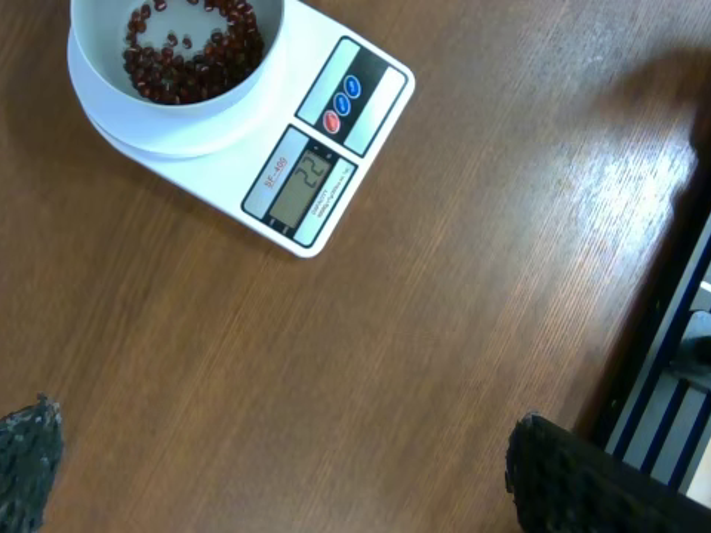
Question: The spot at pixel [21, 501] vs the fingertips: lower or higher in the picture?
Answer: lower

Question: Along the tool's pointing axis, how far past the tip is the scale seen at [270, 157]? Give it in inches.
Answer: 10.0

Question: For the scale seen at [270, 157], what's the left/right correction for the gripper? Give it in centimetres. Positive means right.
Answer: -1.5

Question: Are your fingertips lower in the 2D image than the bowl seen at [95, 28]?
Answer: yes

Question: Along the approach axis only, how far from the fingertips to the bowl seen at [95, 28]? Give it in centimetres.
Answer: 25.0

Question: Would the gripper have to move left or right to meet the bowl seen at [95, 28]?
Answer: left

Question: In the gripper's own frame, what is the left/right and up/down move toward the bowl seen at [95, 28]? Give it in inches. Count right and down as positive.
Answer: -4.7, -2.9

